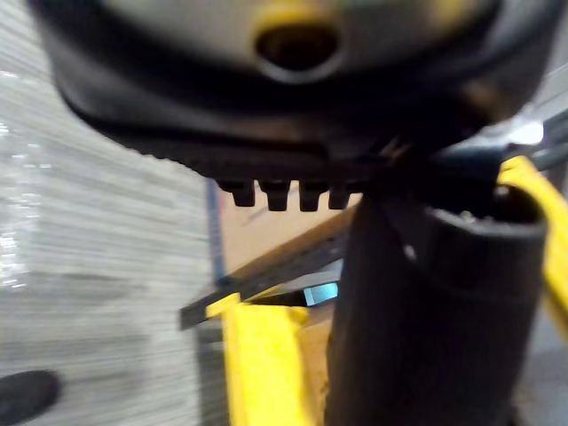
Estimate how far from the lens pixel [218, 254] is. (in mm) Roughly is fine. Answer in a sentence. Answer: Pixel [218, 254] lies at roughly 802 mm from the camera.
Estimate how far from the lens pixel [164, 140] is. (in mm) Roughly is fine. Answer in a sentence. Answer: Pixel [164, 140] lies at roughly 55 mm from the camera.
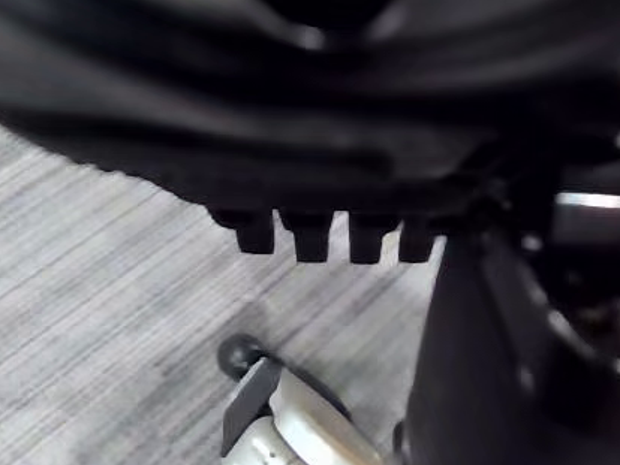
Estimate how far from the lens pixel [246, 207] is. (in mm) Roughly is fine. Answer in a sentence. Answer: Pixel [246, 207] lies at roughly 68 mm from the camera.
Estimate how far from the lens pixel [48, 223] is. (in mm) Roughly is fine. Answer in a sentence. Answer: Pixel [48, 223] lies at roughly 625 mm from the camera.
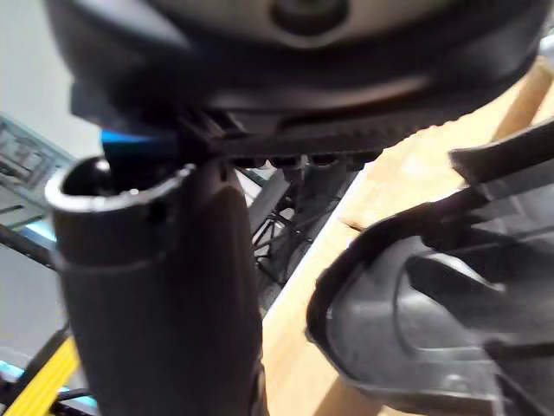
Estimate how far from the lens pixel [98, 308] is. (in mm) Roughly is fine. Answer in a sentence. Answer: Pixel [98, 308] lies at roughly 49 mm from the camera.
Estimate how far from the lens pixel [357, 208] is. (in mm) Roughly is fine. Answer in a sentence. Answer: Pixel [357, 208] lies at roughly 269 mm from the camera.
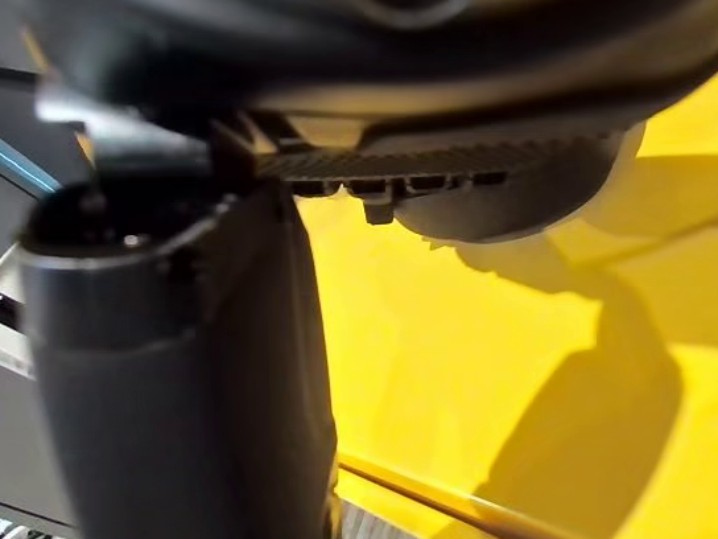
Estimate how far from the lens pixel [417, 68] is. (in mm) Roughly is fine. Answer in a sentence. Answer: Pixel [417, 68] lies at roughly 48 mm from the camera.
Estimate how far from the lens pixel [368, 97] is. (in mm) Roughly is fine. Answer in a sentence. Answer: Pixel [368, 97] lies at roughly 51 mm from the camera.
